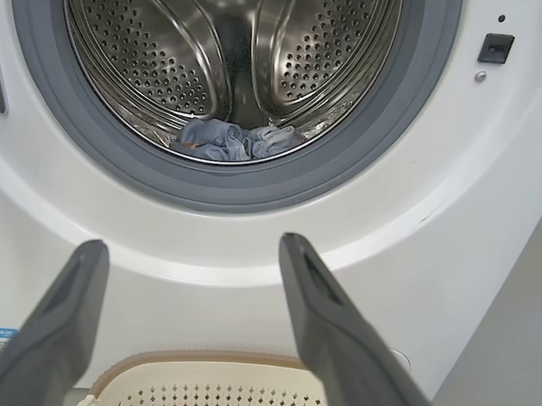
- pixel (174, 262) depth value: 435 millimetres.
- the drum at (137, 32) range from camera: 593 millimetres.
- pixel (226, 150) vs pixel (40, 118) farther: Pixel (226, 150).
